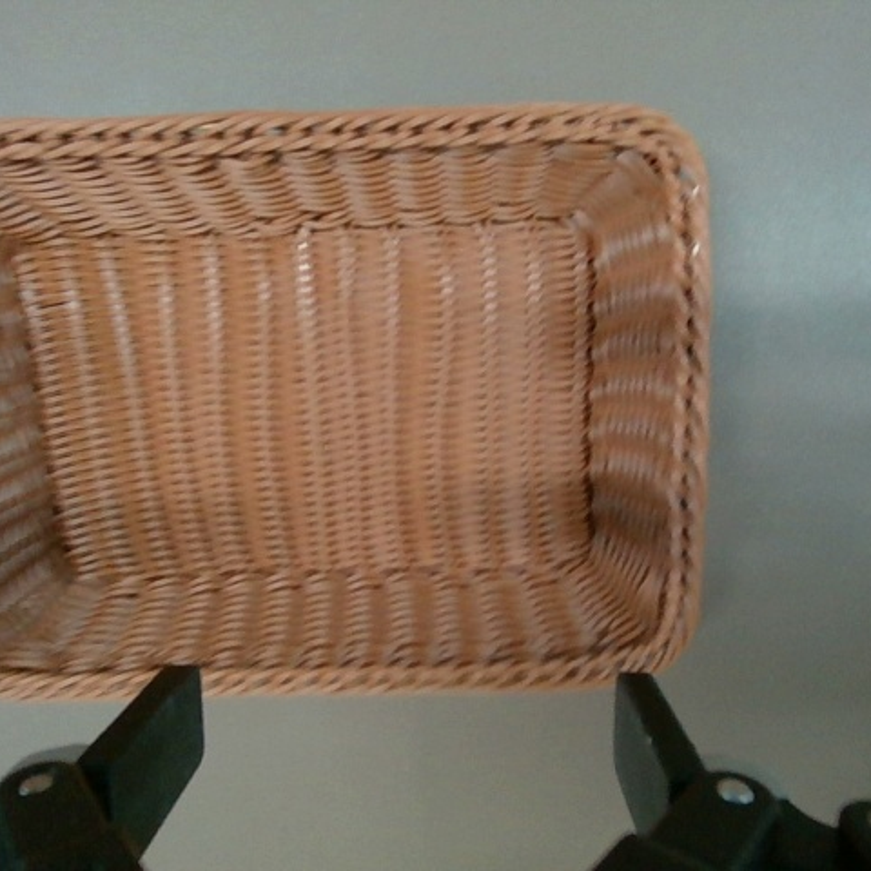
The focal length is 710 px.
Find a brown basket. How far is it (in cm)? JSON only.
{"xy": [285, 403], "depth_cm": 35.0}
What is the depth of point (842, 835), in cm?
9.6
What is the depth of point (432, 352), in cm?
34.5
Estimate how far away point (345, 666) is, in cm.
32.1
